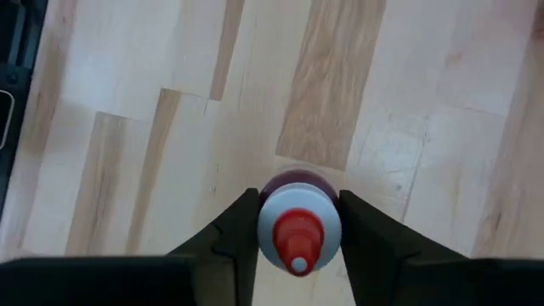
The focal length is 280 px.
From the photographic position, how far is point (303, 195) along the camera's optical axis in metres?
0.09

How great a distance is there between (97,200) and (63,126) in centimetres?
5.9

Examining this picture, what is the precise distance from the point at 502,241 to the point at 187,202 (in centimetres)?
20.0

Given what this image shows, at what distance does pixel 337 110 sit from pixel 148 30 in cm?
14.1

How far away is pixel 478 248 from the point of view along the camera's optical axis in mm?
168

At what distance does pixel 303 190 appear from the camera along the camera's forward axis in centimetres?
8.6

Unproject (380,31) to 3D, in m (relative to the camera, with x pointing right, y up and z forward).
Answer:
(0.069, 0.079, 0.175)

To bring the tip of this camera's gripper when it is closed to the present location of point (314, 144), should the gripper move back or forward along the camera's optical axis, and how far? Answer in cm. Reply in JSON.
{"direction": "forward", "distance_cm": 7.0}

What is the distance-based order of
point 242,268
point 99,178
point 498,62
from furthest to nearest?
1. point 99,178
2. point 498,62
3. point 242,268

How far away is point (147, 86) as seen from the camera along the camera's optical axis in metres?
0.19

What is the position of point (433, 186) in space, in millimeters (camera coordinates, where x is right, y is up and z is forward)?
(100, -20, 171)

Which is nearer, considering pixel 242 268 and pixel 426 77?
pixel 242 268

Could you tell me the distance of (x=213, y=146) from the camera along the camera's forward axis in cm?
18.5

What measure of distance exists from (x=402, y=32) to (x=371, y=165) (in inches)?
3.39

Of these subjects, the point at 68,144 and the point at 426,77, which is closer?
the point at 426,77

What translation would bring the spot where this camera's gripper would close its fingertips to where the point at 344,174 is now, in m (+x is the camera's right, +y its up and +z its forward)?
(0.036, 0.006, 0.068)

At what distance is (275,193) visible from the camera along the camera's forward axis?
88 millimetres

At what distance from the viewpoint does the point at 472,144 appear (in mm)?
169

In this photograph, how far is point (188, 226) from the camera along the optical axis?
187mm

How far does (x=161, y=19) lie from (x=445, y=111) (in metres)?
0.20

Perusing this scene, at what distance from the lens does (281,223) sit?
0.08 meters

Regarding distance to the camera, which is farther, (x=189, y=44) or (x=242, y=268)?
(x=189, y=44)

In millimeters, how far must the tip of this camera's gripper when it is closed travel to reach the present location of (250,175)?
78

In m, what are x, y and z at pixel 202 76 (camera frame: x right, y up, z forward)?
(-0.047, 0.053, 0.186)

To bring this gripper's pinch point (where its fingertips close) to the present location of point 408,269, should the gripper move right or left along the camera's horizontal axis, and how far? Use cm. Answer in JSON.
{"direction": "right", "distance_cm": 1.8}

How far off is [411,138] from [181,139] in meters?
0.15

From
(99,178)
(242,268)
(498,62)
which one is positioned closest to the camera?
(242,268)
